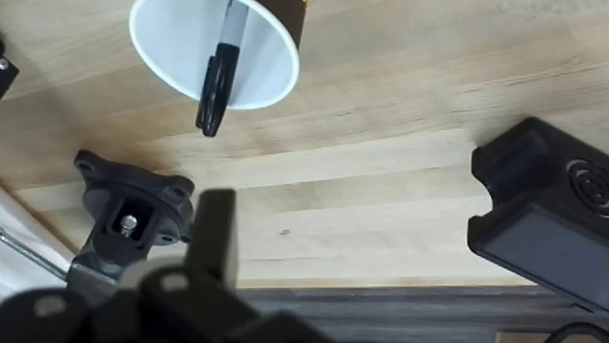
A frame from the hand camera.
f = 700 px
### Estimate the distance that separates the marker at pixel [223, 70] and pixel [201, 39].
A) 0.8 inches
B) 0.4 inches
A) 0.8 inches

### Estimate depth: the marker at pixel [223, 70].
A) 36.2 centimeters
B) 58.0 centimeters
A) 36.2 centimeters

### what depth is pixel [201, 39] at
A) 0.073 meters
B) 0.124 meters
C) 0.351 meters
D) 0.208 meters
C) 0.351 meters

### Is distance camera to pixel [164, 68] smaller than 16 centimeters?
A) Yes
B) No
B) No

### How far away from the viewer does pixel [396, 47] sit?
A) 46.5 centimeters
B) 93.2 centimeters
A) 46.5 centimeters

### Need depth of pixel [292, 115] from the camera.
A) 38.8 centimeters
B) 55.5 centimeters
B) 55.5 centimeters

